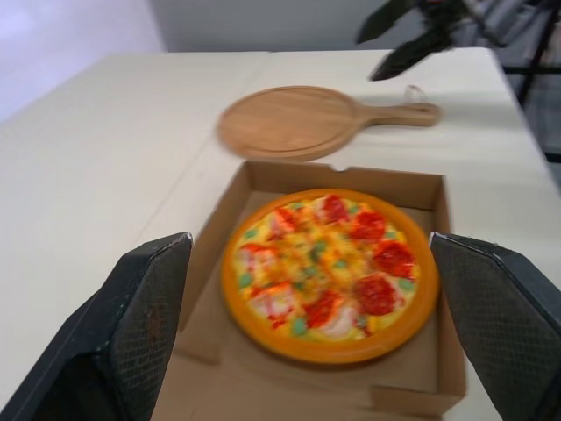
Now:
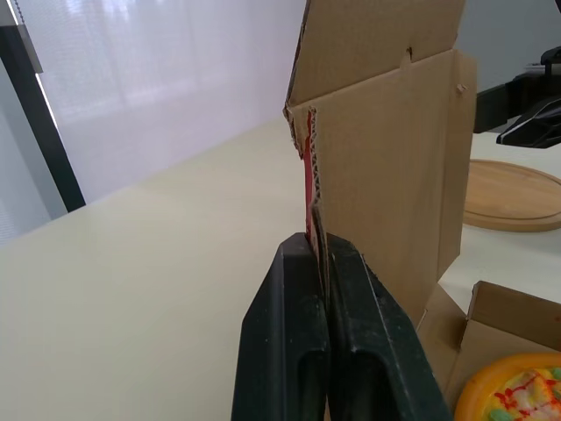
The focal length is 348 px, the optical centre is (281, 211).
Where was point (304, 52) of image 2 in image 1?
moved
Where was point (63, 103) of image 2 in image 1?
out of view
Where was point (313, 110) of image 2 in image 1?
moved
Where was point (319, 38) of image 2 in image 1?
moved
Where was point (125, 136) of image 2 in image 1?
out of view
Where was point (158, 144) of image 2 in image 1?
out of view
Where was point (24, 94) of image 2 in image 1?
out of view
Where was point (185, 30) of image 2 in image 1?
out of view
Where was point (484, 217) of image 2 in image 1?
[273, 152]
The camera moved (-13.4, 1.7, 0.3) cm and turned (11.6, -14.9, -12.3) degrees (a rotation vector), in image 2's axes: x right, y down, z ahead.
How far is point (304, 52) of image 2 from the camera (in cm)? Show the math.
Match in image 1: it moved, so can't triangulate
Depth ≈ 8.4 cm
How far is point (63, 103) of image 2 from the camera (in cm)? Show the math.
Match in image 1: out of view, so can't triangulate
Depth ≈ 59.5 cm
